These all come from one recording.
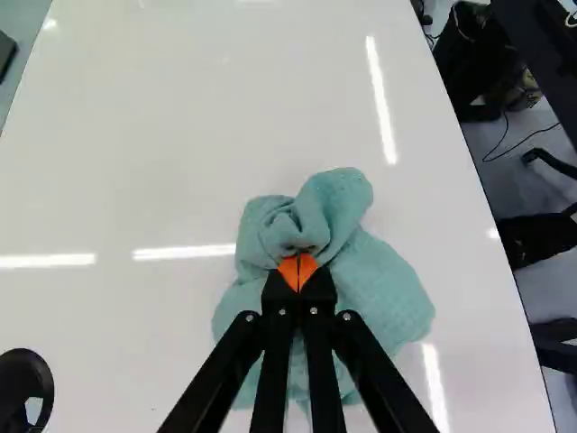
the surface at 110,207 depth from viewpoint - 0.231m
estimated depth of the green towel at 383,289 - 0.174m
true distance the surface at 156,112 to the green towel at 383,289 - 0.324m
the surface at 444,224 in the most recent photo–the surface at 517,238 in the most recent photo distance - 0.844m
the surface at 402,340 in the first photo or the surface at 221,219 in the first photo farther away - the surface at 221,219 in the first photo
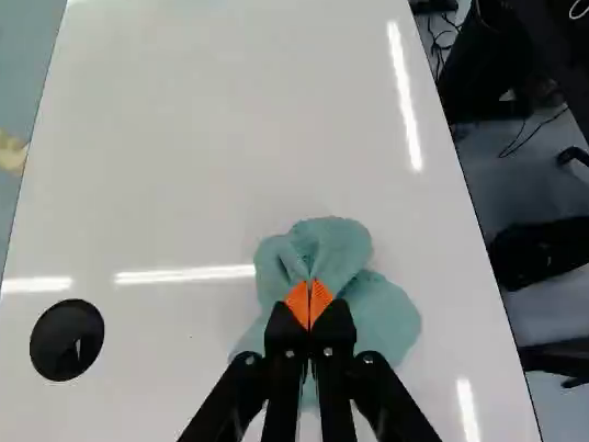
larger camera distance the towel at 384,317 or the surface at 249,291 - the surface at 249,291
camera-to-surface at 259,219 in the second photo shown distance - 0.333m
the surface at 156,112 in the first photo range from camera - 0.265m
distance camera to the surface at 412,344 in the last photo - 0.269m
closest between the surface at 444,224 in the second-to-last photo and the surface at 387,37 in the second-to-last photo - the surface at 444,224 in the second-to-last photo
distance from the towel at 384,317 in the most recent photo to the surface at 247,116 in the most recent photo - 0.322m
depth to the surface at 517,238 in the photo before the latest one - 0.767m
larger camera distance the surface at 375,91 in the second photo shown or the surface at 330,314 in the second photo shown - the surface at 375,91 in the second photo shown
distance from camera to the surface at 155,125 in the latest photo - 0.391m
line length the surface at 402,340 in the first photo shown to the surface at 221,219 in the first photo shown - 0.200m
